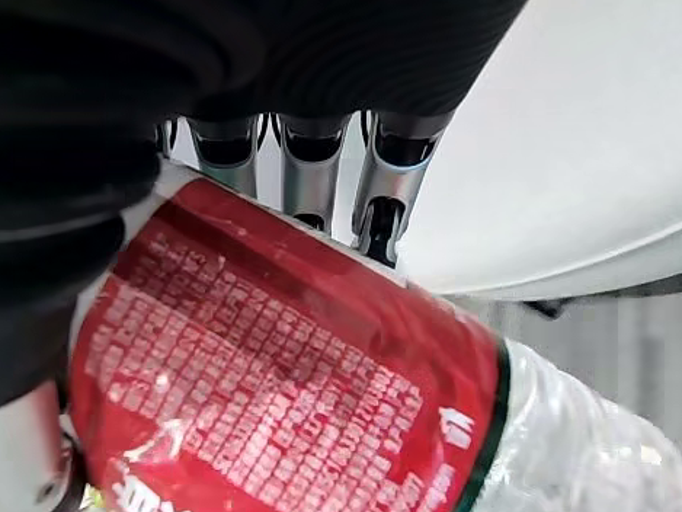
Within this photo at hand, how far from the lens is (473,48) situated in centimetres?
7.1

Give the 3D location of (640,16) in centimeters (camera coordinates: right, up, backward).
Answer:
(24.9, 20.0, -40.9)

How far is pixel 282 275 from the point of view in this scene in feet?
0.281

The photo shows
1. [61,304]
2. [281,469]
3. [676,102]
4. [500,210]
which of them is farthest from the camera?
[500,210]

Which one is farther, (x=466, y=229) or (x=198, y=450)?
(x=466, y=229)

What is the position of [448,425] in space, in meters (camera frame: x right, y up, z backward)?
(0.019, -0.031, -0.082)

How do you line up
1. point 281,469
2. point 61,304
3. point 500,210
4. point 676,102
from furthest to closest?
point 500,210 > point 676,102 > point 281,469 > point 61,304

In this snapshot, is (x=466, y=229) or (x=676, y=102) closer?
(x=676, y=102)

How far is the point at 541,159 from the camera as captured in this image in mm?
486

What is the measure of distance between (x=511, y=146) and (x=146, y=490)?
534mm

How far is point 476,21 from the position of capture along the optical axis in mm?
65

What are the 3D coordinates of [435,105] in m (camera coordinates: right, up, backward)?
(0.017, 0.028, -0.085)

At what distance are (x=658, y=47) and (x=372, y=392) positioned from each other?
0.438m

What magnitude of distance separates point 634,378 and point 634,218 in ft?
1.333

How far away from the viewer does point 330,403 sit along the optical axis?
0.080 metres

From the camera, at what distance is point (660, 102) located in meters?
0.388

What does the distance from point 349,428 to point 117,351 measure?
4.5cm

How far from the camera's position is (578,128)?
449 millimetres

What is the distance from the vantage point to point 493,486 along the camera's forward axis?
8.1 centimetres

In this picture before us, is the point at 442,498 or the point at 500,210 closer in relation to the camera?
the point at 442,498

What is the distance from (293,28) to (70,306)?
50mm

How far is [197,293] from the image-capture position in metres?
0.081

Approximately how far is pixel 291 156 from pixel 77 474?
99 millimetres
